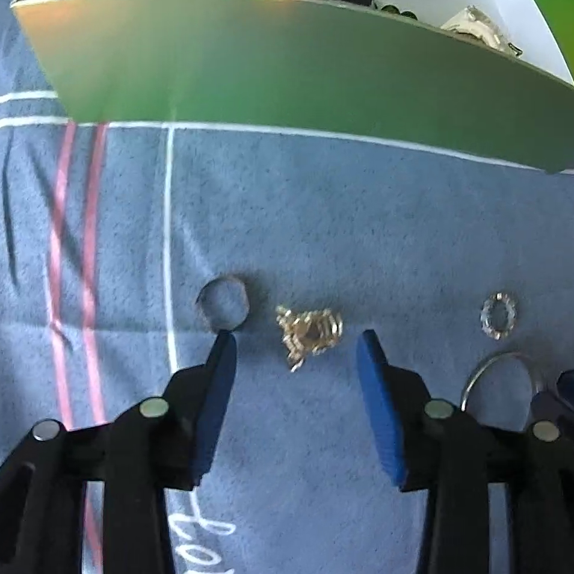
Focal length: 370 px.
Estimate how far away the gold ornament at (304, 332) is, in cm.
14.5
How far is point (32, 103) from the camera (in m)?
0.13
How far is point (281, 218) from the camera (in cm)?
14.7
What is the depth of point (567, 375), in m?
0.15
